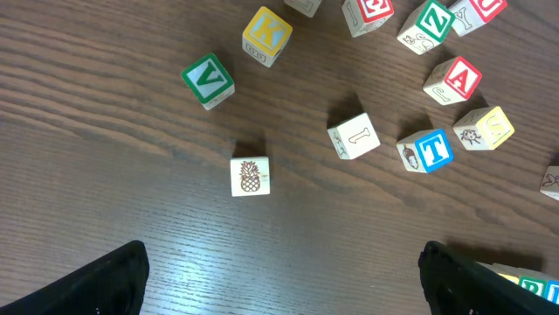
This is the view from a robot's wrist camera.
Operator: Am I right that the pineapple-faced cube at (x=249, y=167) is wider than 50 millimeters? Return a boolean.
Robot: false
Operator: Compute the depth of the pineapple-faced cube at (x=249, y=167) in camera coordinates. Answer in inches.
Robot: 8.8 inches, roughly.
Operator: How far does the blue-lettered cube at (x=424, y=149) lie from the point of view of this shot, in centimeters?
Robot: Maybe 24.5 centimeters.
